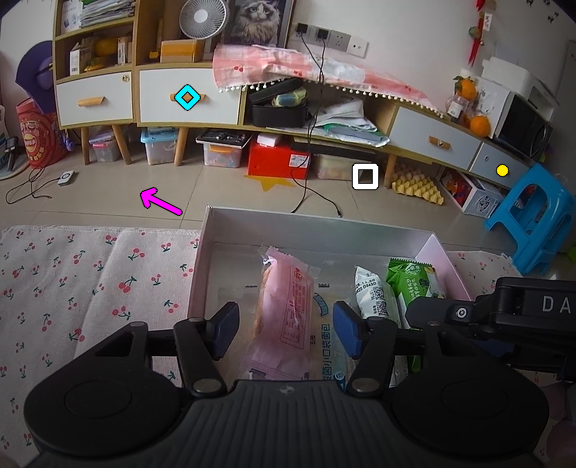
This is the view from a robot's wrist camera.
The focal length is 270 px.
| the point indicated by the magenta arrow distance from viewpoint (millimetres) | 810 |
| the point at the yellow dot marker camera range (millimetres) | 979 |
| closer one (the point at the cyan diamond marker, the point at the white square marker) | point at the cyan diamond marker |
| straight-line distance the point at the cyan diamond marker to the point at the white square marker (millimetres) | 801 |
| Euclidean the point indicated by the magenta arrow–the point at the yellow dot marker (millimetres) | 1586 |
